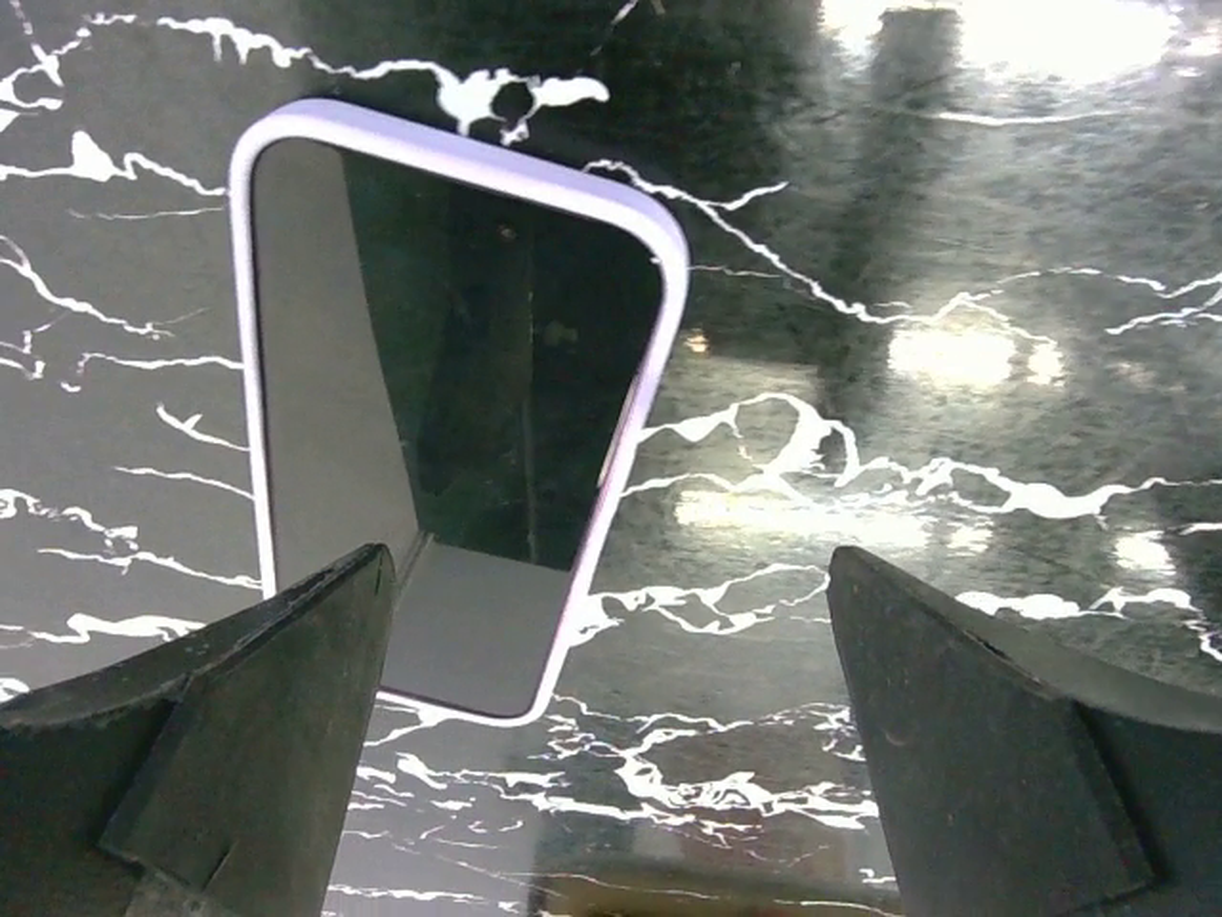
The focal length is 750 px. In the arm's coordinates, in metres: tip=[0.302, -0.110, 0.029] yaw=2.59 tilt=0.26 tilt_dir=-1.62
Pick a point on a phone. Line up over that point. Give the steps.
Phone: pixel (461, 304)
Going straight down, the gripper lands at: (621, 505)
Offset right in the picture: about -0.028 m
Offset up in the picture: about 0.047 m
Picture right, in the arm's axes = (cos(yaw), sin(yaw)) = (cos(2.59), sin(2.59)) = (-0.852, 0.524)
Picture up, in the arm's axes = (-sin(yaw), cos(yaw)) = (-0.524, -0.852)
Move = offset right * picture right + offset up * picture up = -0.028 * (-0.852, 0.524) + 0.047 * (-0.524, -0.852) = (-0.001, -0.055) m
Target = tip + move = (0.302, -0.110) + (-0.001, -0.055) = (0.301, -0.165) m
Length of the move = sqrt((-0.001)^2 + (-0.055)^2) = 0.055 m
Lined up already (within 0.02 m)? 0.055 >= 0.02, so no
